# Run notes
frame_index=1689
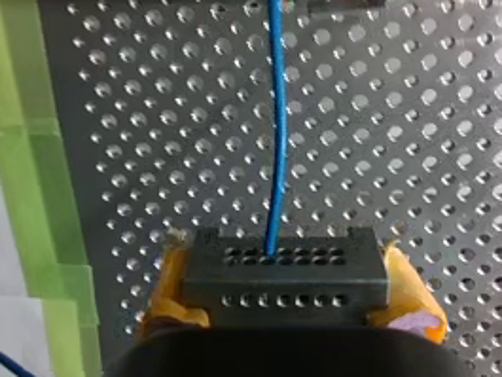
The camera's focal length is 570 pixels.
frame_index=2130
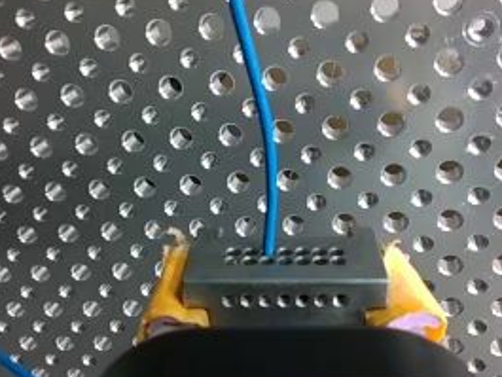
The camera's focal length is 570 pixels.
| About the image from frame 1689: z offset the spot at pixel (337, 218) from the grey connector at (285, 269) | 9.6 inches |
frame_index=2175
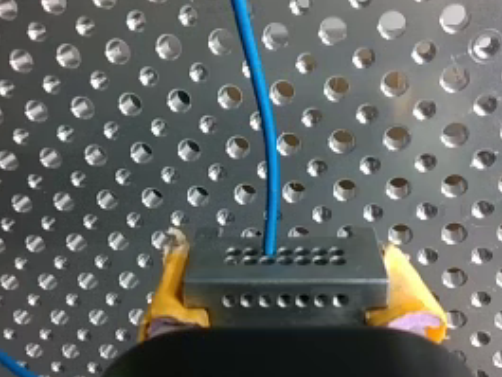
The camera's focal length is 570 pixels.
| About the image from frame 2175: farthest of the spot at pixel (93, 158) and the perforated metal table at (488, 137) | The spot at pixel (93, 158) |
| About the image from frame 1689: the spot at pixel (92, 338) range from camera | 16.6 inches |
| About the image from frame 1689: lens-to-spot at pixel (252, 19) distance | 13.2 inches |
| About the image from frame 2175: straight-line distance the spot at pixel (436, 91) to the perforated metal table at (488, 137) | 1.0 inches |
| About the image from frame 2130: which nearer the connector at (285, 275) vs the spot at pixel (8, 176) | The connector at (285, 275) |
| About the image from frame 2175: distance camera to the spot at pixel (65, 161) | 9.5 inches |
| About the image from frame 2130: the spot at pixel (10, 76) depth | 8.9 inches |
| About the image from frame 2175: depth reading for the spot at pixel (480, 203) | 8.4 inches |
